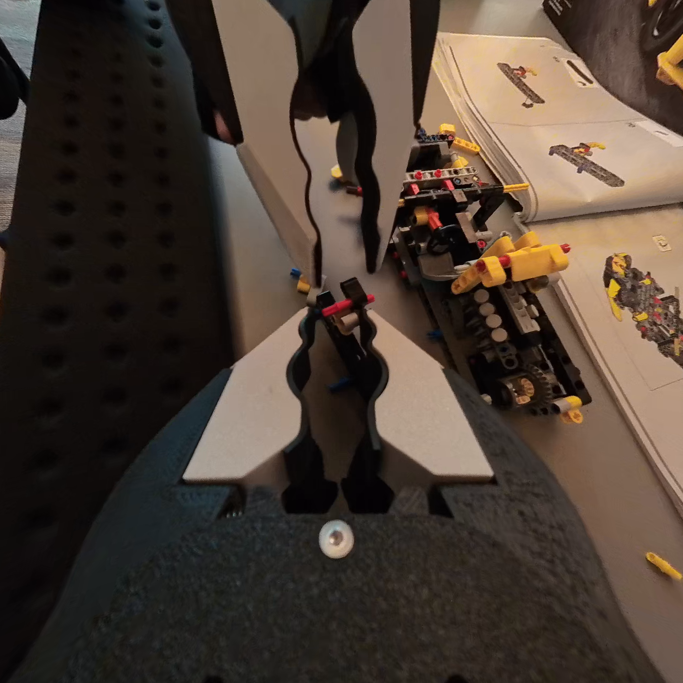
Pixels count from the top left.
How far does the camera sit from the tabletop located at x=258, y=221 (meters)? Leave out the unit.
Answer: 0.205
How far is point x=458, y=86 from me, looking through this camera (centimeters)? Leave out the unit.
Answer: 29.4
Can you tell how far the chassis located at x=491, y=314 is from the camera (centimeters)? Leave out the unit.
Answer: 16.4
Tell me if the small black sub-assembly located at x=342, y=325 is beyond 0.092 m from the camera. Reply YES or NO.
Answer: YES.
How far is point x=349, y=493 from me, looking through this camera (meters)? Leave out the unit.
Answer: 0.155
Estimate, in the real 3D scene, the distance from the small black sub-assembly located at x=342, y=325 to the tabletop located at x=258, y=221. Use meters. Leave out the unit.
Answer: 0.114
